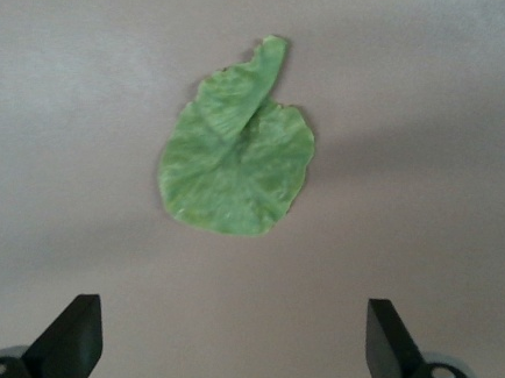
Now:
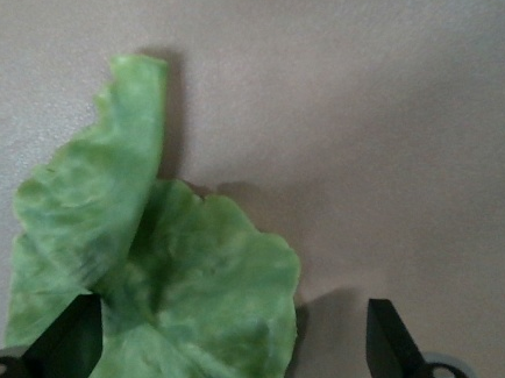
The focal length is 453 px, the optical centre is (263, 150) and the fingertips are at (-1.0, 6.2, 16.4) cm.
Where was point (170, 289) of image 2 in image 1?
[252, 146]
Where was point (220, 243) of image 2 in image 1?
[284, 129]
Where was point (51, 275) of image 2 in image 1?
[198, 125]
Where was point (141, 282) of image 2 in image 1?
[239, 140]
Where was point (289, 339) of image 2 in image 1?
[298, 185]
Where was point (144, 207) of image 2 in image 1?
[259, 104]
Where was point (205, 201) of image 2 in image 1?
[283, 108]
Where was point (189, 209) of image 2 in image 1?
[273, 111]
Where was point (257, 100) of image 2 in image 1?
[318, 73]
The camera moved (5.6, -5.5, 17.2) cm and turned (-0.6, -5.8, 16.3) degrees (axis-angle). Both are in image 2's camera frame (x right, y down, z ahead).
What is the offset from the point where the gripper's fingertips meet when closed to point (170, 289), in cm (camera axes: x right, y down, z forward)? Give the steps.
In image 1: (252, 146)
Lens distortion: small
Without the rotation = (252, 146) rotated by (0.6, 5.8, -16.3) degrees = (296, 138)
Shift in y = 138 - 289 = -151 px
Pixels from centre = 138 - 150 = -12 px
Depth = (focal length · move down - pixels from centre · move ahead) / shift = (453 · (-5.5) - (-12) · 17.2) / (-151) = (-2491.5 - (-206.4)) / (-151) = -2285.1 / (-151) = 15.1 cm
Right of the camera = (x - centre x) · depth / focal length = (170 - 263) · 15.1 / 453 = -3.1 cm
Down from the camera = (y - centre y) · depth / focal length = (289 - 150) · 15.1 / 453 = 4.6 cm
Offset = (right, down, depth) - fingertips = (-3.1, 4.6, 15.1) - (-1.0, 6.2, 16.4) = (-2.1, -1.6, -1.3) cm
Between the fingers? maybe
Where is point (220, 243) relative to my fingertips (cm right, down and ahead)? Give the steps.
In image 1: (284, 129)
Lens distortion: small
Without the rotation = (284, 129) rotated by (0.6, 5.8, -16.3) degrees = (322, 112)
Shift in y = 112 - 243 = -131 px
Pixels from centre = 112 - 150 = -38 px
Depth = (focal length · move down - pixels from centre · move ahead) / shift = (453 · (-5.5) - (-38) · 17.2) / (-131) = (-2491.5 - (-653.6)) / (-131) = -1837.9 / (-131) = 14.0 cm
Right of the camera = (x - centre x) · depth / focal length = (220 - 263) · 14.0 / 453 = -1.3 cm
Down from the camera = (y - centre y) · depth / focal length = (243 - 150) · 14.0 / 453 = 2.9 cm
Offset = (right, down, depth) - fingertips = (-1.3, 2.9, 14.0) - (-1.0, 6.2, 16.4) = (-0.3, -3.3, -2.4) cm
Between the fingers? no
